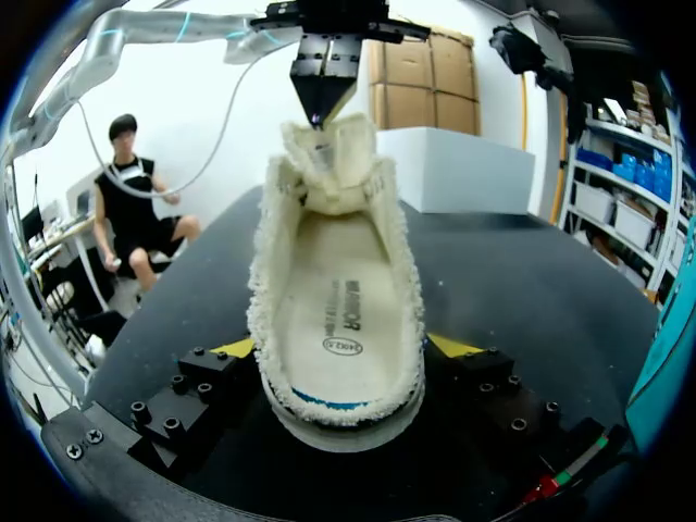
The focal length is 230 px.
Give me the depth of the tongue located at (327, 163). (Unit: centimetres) About 13.7 centimetres.
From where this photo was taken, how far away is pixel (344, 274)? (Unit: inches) About 5.1 inches.
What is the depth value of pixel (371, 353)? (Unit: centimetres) About 9.3 centimetres.
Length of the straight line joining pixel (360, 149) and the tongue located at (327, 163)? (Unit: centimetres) About 2.3 centimetres.
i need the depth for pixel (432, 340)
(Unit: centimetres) About 10.1 centimetres.
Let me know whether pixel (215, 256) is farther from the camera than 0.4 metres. Nope.
